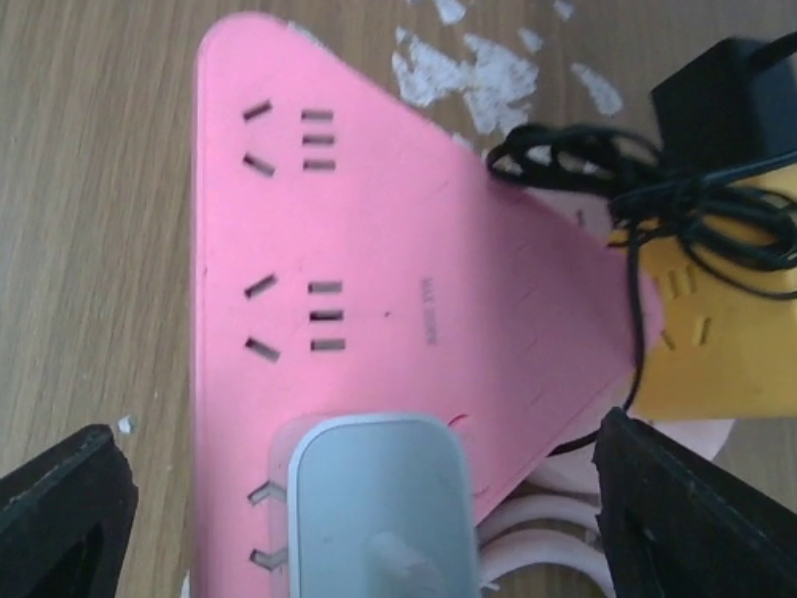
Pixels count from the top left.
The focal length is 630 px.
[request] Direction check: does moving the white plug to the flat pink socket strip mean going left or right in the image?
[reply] left
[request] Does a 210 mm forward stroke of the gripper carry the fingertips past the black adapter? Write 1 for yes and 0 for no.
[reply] 1
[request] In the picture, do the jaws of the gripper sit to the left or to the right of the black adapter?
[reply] left
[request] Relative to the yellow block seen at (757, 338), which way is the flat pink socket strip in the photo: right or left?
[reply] left
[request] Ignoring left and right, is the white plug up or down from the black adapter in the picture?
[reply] down
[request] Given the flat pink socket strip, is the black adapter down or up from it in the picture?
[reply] up
